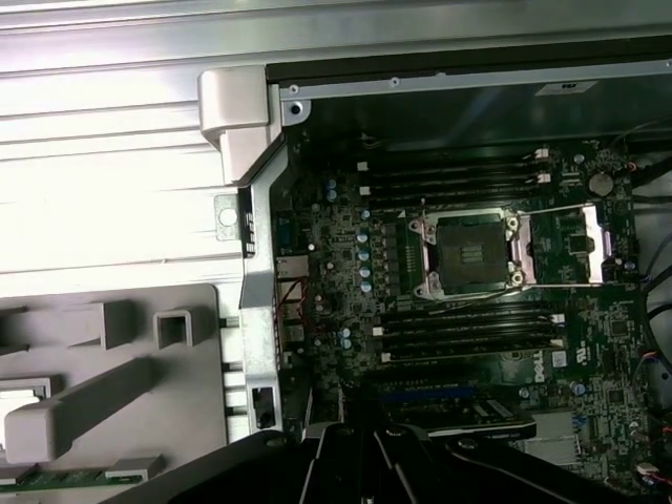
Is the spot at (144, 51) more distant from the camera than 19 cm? Yes.
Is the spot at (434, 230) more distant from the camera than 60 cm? No.
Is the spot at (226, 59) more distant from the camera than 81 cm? No.
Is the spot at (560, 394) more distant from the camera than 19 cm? Yes.
